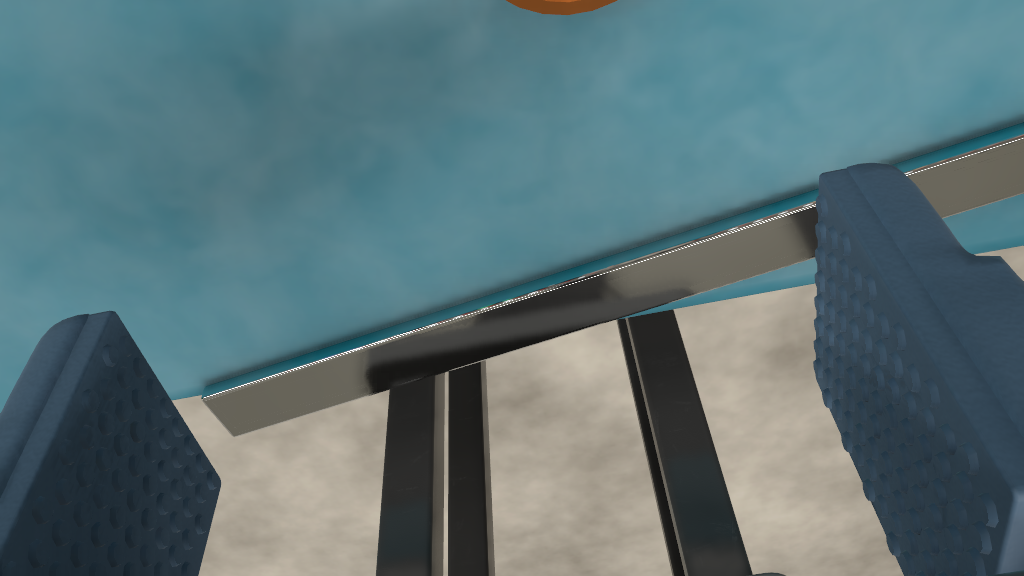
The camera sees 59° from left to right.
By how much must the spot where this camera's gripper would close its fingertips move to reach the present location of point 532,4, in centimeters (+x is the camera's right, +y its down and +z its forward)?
(1.0, -9.3, 13.9)

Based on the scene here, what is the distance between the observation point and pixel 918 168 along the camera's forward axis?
336 millimetres

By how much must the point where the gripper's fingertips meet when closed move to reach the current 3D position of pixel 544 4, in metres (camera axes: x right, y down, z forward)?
(0.014, -0.093, 0.138)

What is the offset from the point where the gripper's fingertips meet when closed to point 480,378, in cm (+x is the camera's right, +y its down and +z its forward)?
(-2.0, 6.1, 55.4)

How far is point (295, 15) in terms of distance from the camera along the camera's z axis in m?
0.296

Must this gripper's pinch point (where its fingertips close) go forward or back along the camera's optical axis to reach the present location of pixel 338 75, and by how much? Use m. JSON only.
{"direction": "forward", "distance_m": 0.178}

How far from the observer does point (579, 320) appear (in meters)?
0.373

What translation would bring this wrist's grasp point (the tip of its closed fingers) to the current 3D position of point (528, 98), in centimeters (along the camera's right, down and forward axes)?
(1.0, -7.5, 18.8)

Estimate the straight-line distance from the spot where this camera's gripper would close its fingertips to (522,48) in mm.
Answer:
197

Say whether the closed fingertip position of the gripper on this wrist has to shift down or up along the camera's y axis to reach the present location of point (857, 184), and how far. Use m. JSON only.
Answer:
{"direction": "up", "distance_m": 0.021}

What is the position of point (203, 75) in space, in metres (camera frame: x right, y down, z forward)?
(-0.105, -0.072, 0.307)

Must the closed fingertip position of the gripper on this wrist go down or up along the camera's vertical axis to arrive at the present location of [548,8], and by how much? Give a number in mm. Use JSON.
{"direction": "up", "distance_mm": 92}

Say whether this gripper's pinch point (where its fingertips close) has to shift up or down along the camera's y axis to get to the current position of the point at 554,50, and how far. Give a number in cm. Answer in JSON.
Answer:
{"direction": "up", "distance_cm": 8.9}

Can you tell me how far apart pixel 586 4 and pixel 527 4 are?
1.8cm

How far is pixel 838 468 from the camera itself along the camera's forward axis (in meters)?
1.714

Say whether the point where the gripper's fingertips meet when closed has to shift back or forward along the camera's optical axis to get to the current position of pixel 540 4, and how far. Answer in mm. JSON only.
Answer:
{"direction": "forward", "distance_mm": 138}

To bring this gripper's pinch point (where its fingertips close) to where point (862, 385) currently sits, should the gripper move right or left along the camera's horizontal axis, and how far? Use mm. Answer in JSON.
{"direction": "right", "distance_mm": 47}

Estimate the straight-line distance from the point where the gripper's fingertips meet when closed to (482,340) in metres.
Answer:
0.246
